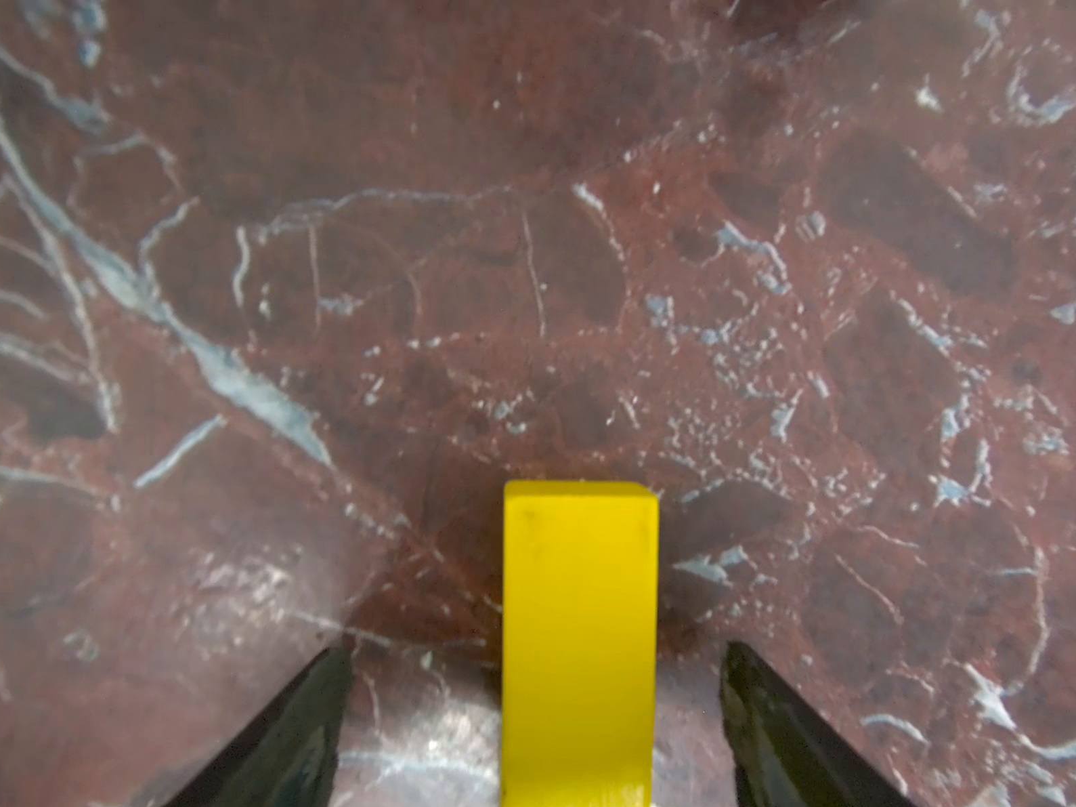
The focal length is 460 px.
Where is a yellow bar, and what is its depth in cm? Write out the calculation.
Location: (577, 529)
Endpoints: (503, 646), (655, 648)
Span in pixels = √((655 − 503)² + (648 − 646)²) = 152 px
Real span ≈ 2.9 cm
Depth = focal length × real span ÷ span in pixels = 460 × 2.9 ÷ 152 = 8.8 cm
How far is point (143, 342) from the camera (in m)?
0.093
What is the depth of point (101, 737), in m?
0.095
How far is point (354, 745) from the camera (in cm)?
9.9
